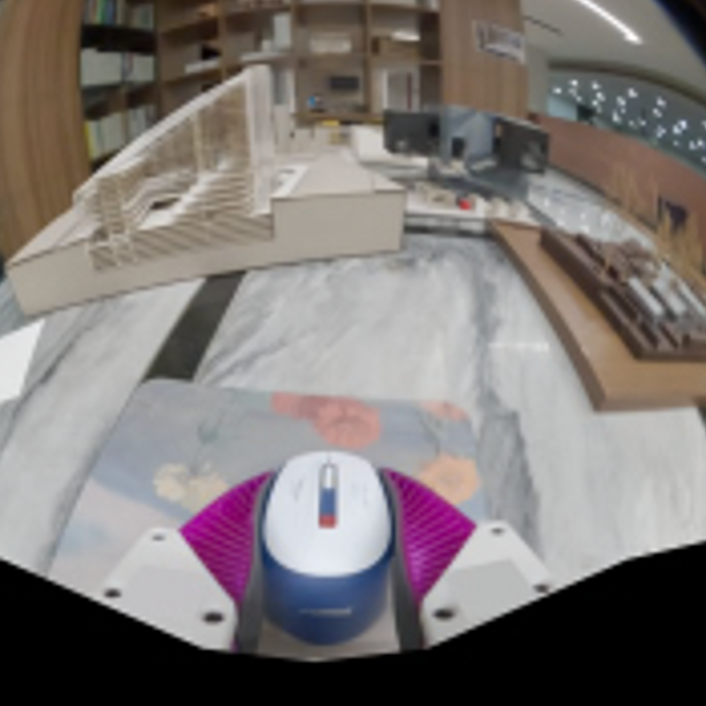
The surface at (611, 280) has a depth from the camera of 37.5 cm.
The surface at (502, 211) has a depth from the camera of 59.7 cm.
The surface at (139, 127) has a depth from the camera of 173.9 cm.
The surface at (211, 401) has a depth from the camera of 24.7 cm.
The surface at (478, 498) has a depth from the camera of 19.5 cm.
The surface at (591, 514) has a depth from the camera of 17.8 cm.
